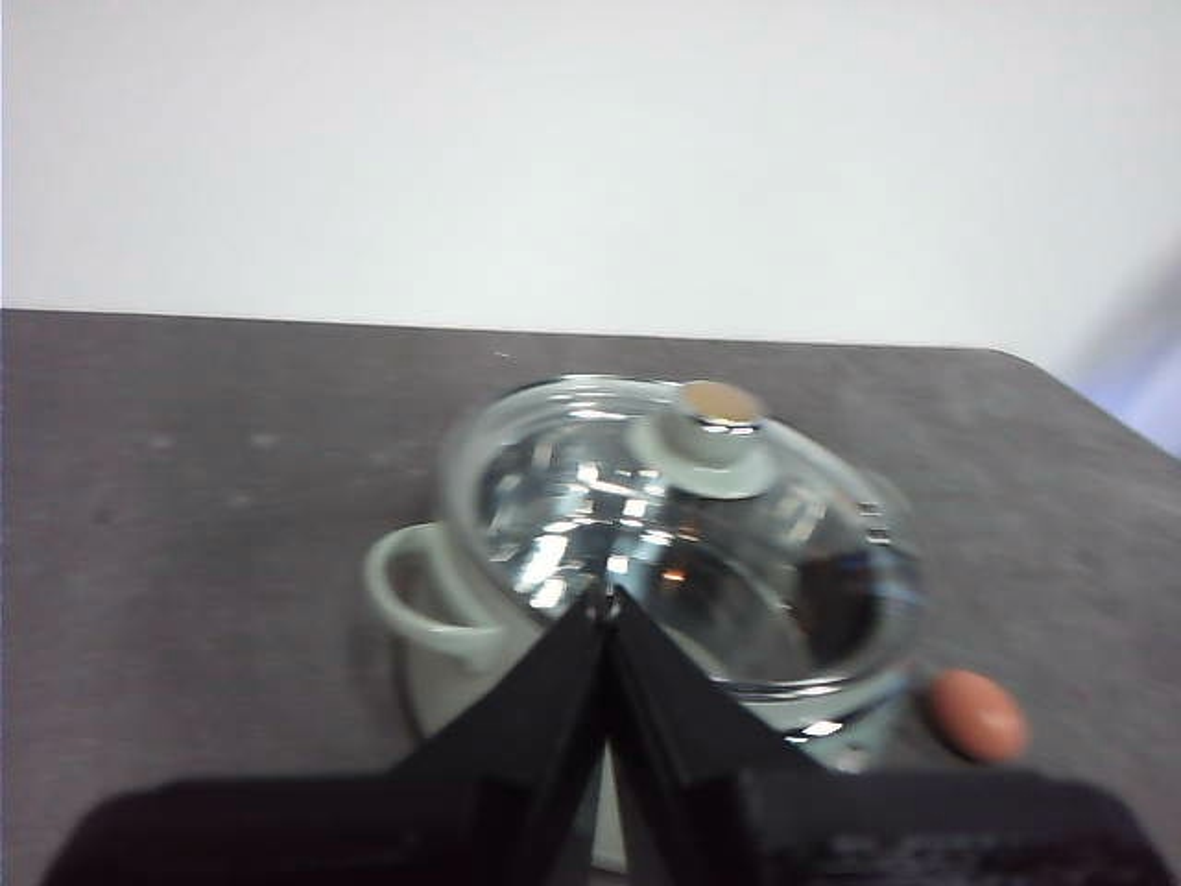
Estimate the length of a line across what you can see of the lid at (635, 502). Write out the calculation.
Real size: about 22.9 cm
Opposite edges: (455, 437), (916, 604)
Size in the image = sqrt((916 - 455)^2 + (604 - 437)^2) = 490 px
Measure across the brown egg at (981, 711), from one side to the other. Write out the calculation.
Real size: about 4.5 cm
Opposite edges: (950, 743), (1003, 690)
Size in the image = sqrt((1003 - 950)^2 + (743 - 690)^2) = 75 px
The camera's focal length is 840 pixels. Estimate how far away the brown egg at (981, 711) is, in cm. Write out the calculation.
Distance from the camera = focal length * real size / size in the image = 840 * 4.5 / 75 = 50.4 cm
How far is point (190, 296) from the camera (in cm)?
72.7
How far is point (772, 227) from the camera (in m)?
0.899
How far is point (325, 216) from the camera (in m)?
0.727
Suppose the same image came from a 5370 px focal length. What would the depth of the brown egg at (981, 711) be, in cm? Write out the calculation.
Distance from the camera = focal length * real size / size in the image = 5370 * 4.5 / 75 = 322.2 cm
